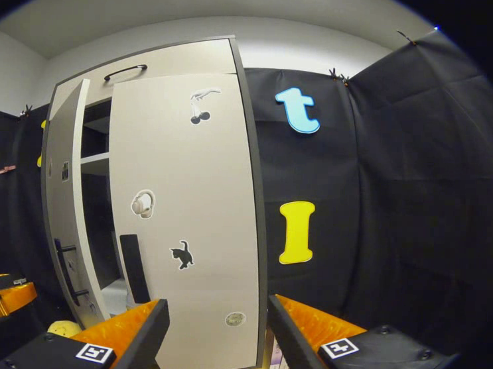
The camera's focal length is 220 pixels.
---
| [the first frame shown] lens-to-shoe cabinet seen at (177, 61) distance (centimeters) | 40.4 |
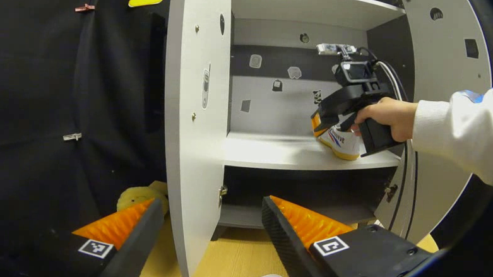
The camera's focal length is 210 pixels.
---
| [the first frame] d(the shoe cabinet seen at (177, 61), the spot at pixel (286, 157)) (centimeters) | 70.8 |
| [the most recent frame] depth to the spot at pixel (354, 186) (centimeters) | 64.2 |
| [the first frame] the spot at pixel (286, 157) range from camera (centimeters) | 99.6 |
